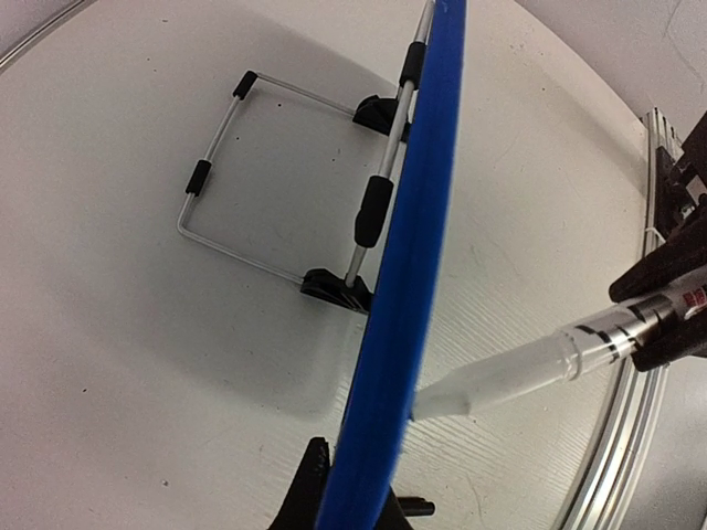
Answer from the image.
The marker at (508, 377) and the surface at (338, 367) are 20.6 cm apart.
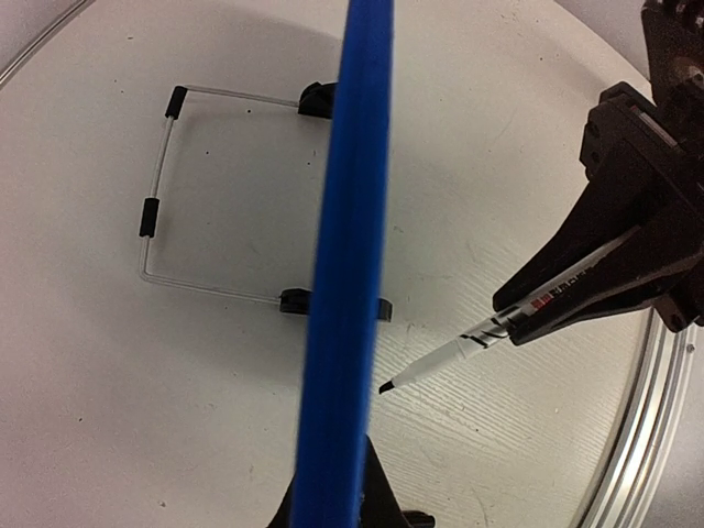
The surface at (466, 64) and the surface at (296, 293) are 29.1 cm apart.
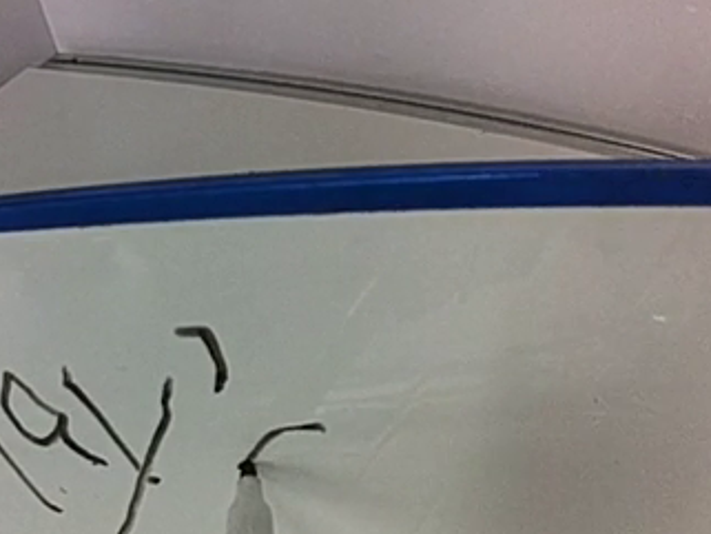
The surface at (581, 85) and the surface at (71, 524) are 46.0 cm apart.
